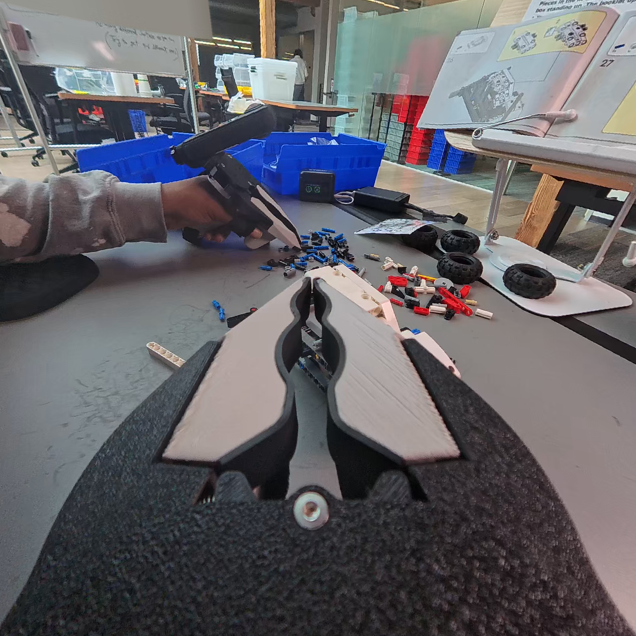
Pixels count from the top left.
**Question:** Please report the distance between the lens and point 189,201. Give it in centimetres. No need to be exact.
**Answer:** Estimated at 38 centimetres.

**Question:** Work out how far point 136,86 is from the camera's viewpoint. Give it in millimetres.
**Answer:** Roughly 2299 millimetres from the viewpoint.

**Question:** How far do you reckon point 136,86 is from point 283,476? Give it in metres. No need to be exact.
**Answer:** Just about 3.12 metres.

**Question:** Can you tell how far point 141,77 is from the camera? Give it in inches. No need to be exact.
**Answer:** About 90 inches.

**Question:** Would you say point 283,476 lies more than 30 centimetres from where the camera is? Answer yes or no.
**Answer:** No.

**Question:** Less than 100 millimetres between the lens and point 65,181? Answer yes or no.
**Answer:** No.

